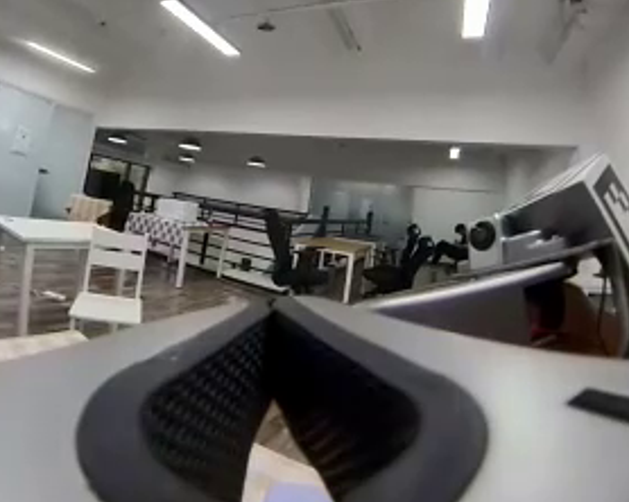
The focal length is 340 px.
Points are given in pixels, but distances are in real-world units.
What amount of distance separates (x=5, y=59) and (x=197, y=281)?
4608mm

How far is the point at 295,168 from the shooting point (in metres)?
5.34

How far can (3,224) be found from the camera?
5.325 feet

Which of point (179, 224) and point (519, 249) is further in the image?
point (179, 224)

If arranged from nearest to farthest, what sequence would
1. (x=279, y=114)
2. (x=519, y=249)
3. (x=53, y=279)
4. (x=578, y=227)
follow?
(x=578, y=227) → (x=519, y=249) → (x=53, y=279) → (x=279, y=114)

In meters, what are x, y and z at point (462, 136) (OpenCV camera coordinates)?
(1.732, -1.212, 3.643)

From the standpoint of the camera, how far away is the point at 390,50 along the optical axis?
12.268 ft

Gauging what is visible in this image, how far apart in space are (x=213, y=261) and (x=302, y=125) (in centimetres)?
236.9

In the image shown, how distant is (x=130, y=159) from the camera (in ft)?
17.02

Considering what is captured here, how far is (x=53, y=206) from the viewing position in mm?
4882

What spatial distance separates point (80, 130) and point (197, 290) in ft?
12.35

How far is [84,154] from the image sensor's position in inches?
197.51

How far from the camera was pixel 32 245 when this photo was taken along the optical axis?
1.59 metres

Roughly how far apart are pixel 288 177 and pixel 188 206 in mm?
1886

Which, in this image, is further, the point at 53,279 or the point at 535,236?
the point at 53,279

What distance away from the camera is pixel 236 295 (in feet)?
13.34

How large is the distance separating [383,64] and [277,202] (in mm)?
2682

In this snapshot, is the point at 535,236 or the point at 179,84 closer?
the point at 535,236

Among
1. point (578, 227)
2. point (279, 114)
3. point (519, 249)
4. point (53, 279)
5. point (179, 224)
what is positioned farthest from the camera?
point (279, 114)

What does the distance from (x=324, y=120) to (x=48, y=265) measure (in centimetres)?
377.1

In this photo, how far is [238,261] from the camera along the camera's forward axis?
5248 mm

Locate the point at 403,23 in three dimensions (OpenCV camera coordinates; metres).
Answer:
(1.091, -2.452, 3.184)

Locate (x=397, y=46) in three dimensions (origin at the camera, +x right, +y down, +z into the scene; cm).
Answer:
(112.2, -248.7, 370.4)
